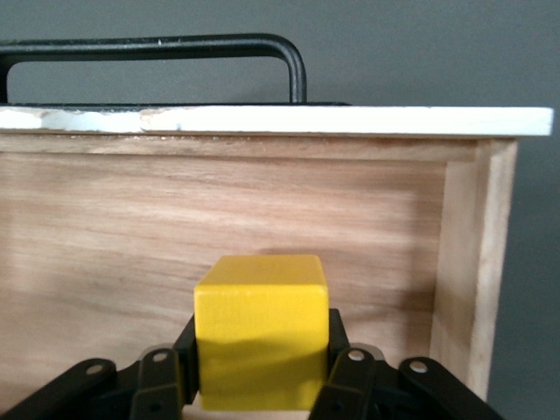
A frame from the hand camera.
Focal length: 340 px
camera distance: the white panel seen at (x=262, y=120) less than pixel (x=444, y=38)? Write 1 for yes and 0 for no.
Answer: 1
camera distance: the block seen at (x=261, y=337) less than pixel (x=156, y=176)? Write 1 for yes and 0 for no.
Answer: 1
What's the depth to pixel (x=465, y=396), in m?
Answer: 0.092 metres, roughly.
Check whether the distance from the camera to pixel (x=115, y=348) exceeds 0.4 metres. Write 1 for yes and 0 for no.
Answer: 0
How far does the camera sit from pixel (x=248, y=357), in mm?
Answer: Looks like 122 millimetres.
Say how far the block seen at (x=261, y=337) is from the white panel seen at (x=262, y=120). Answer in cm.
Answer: Best guess: 7.9 centimetres.
